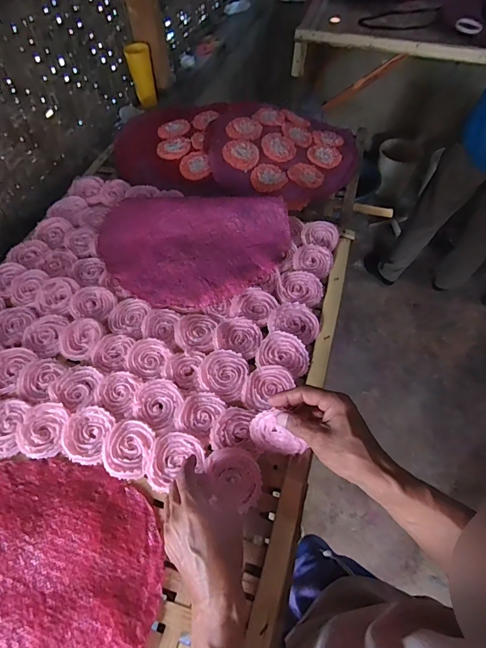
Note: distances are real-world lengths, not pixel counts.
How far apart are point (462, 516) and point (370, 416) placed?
3.594 ft

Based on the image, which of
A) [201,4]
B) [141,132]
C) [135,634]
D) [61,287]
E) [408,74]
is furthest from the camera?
[408,74]

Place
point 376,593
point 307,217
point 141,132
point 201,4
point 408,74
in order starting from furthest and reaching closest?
1. point 408,74
2. point 201,4
3. point 141,132
4. point 307,217
5. point 376,593

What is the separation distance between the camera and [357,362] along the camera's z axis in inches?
58.86

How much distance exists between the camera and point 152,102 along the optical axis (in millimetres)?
1131

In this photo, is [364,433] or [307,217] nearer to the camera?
[364,433]

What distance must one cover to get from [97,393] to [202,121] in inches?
27.44

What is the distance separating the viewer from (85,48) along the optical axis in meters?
0.905

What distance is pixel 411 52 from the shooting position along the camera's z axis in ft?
3.845

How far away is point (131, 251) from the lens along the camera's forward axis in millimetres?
652

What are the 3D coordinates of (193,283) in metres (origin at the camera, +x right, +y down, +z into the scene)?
(-0.084, -0.067, 0.628)

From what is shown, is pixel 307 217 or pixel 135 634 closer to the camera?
pixel 135 634

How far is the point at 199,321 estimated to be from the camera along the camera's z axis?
59.4 cm

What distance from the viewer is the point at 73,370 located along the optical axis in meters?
0.535

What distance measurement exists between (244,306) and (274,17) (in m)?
1.733

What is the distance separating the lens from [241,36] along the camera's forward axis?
1.432m

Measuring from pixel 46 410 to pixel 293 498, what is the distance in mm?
354

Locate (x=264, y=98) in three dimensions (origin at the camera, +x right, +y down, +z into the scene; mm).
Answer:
(107, -1143, 1928)

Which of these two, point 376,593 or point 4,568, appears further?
point 376,593

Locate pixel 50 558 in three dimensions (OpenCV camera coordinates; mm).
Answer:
(-221, 270, 412)

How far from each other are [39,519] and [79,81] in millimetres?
968

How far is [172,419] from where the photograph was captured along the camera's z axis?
507mm

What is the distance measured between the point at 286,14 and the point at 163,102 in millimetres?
1024
